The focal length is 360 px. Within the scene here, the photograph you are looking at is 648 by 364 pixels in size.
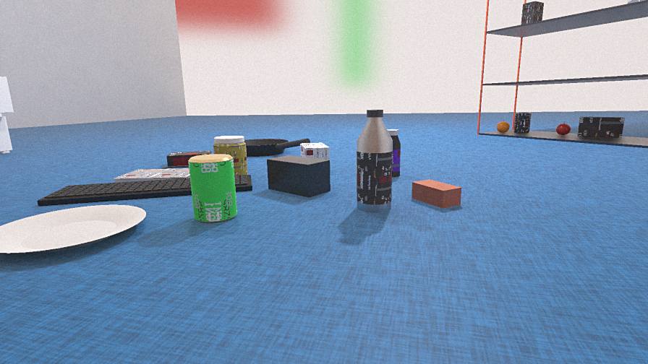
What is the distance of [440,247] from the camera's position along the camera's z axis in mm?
495

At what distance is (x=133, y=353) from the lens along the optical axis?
296 mm

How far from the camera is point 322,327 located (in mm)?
325

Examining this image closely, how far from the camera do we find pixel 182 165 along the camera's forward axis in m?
1.153

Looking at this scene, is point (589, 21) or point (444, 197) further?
point (589, 21)

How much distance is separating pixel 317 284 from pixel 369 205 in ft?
0.902

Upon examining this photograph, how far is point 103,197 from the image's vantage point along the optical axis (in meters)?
0.762

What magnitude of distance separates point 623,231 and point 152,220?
75.9 centimetres

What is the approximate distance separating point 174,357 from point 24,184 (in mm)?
954

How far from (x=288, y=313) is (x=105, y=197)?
1.983 feet

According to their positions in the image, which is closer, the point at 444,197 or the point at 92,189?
the point at 444,197

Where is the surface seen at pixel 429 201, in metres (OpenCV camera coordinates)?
(0.205, 0.037, 0.698)

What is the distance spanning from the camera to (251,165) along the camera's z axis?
3.852ft

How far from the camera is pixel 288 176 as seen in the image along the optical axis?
0.791 metres

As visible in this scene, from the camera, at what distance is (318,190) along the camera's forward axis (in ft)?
2.564

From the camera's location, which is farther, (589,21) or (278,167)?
(589,21)

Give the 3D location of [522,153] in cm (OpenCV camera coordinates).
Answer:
(71.7, -10.3, 129.5)

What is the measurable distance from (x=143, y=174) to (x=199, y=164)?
0.483 metres

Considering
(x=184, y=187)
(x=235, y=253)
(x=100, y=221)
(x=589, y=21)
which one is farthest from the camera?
(x=589, y=21)

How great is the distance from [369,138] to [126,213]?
45.1cm

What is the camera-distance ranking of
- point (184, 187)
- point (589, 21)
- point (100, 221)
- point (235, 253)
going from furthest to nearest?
point (589, 21) > point (184, 187) > point (100, 221) > point (235, 253)

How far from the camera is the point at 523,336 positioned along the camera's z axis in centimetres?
30.7

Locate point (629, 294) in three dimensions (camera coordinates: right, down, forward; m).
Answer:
(0.314, 0.116, 0.369)
